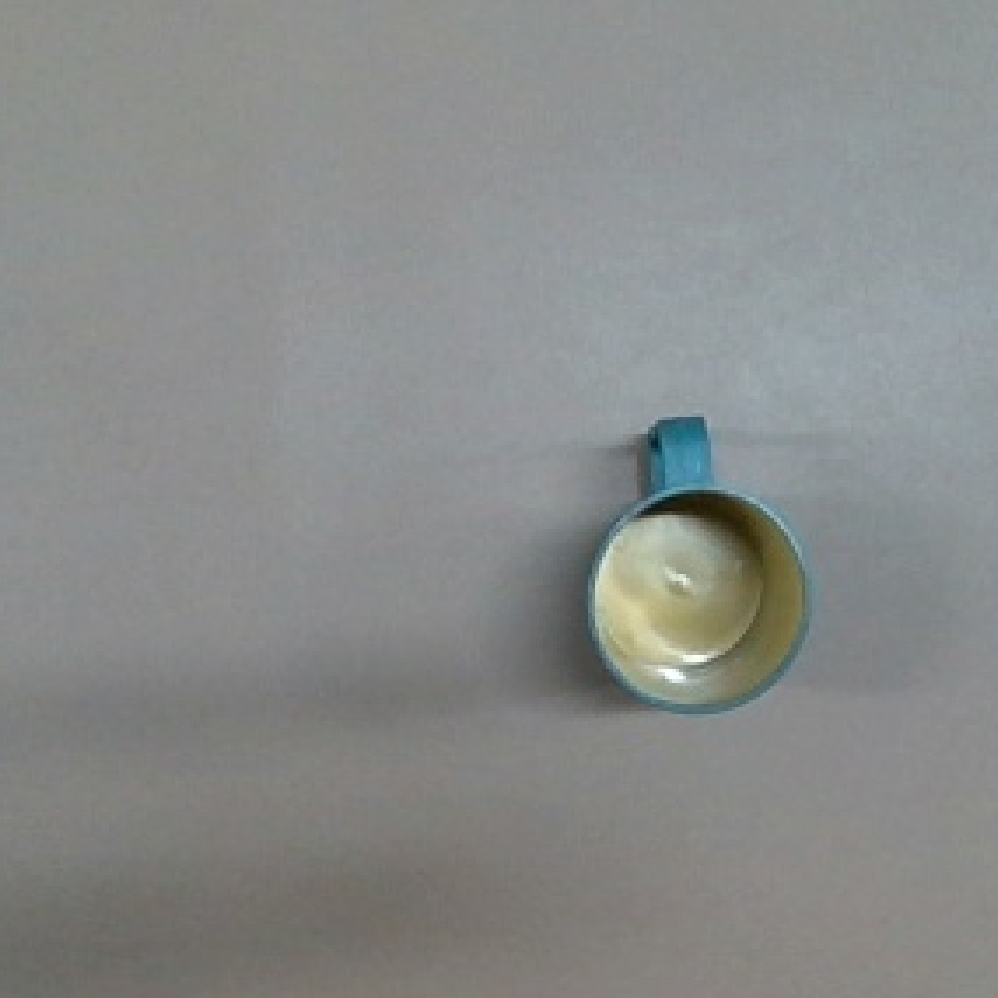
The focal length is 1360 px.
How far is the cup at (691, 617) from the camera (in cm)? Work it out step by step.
Physical size ≈ 9.2 cm
Edge pixels: (654, 706), (743, 496)
Apparent size = √((743 − 654)² + (706 − 496)²) = 228 px
Distance from the camera = focal length × physical size / apparent size = 1360 × 9.2 / 228 = 54.9 cm
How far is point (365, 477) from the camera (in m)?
0.575
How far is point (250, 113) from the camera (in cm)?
55.1
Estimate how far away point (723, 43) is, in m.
0.546
